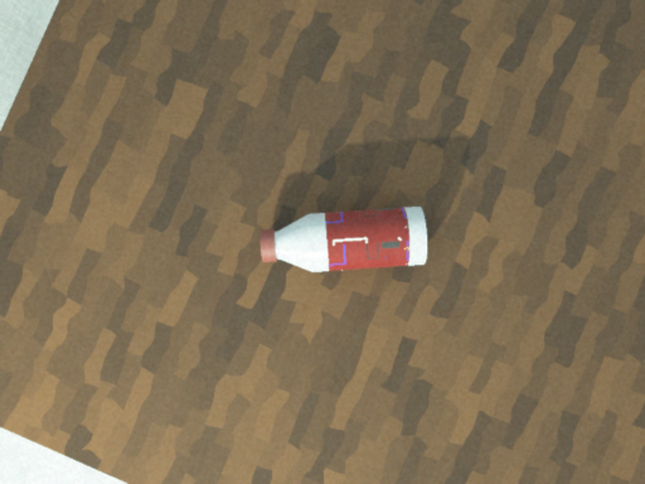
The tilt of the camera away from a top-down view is 1°.
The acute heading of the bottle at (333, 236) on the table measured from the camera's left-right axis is 4°.
